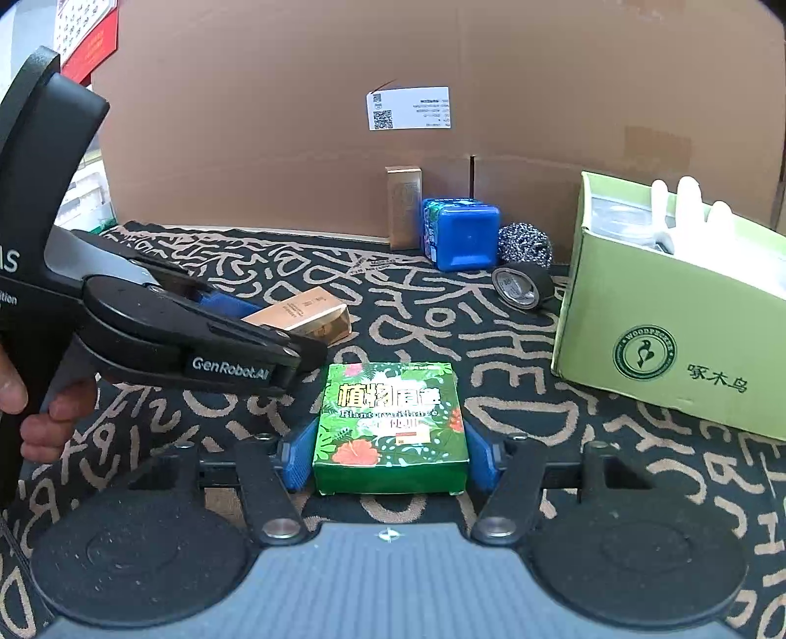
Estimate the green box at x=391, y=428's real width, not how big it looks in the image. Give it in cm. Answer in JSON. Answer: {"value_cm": 5.3}
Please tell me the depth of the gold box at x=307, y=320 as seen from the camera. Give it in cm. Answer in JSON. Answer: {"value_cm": 20.4}
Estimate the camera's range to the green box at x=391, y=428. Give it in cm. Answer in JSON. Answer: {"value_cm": 12.8}
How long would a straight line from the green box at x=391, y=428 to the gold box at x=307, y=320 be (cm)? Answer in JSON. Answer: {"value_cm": 9.8}
